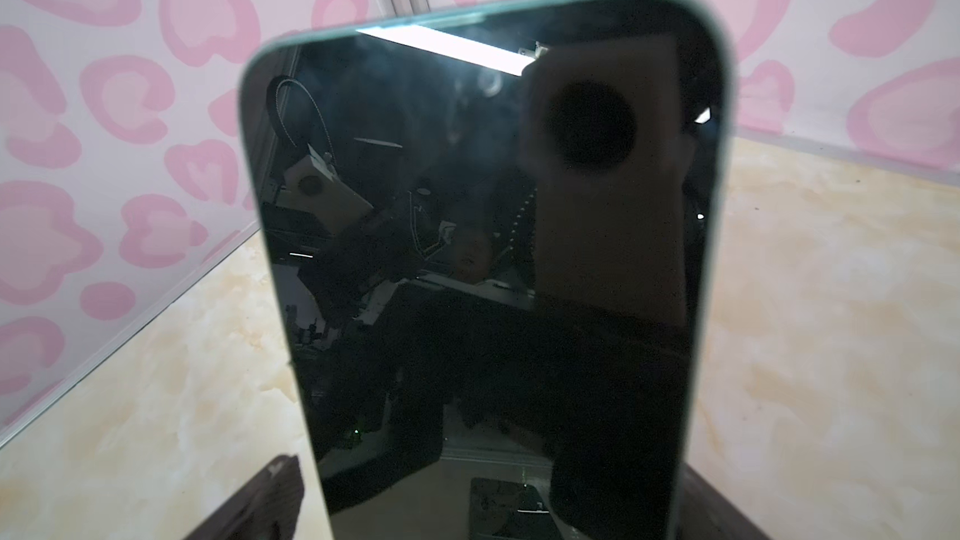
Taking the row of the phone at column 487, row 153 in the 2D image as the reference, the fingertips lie below it.
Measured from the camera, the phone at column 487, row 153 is 5 centimetres away.
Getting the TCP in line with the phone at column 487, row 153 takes 0 centimetres to the right and 8 centimetres up.
